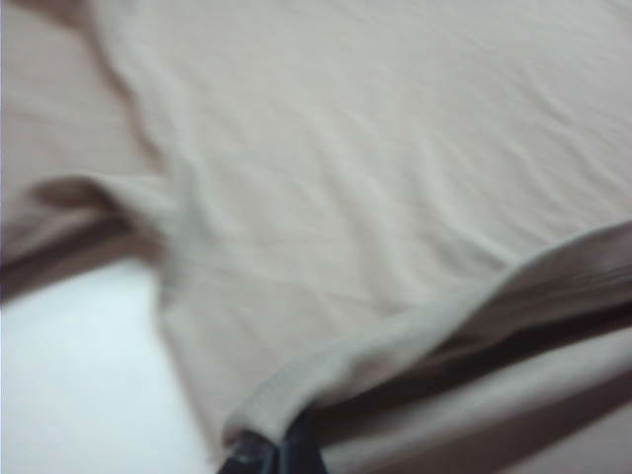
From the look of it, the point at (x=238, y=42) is 29.5 centimeters from the camera.
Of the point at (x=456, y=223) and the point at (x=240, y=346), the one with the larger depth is the point at (x=456, y=223).
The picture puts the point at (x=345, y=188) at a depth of 25.5 centimeters.
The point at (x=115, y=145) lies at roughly 24.4 centimeters from the camera.
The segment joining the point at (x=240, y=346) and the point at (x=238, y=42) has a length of 19.9 centimeters.
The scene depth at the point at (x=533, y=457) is 21.1 centimeters.
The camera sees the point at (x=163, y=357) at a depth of 19.9 centimeters.
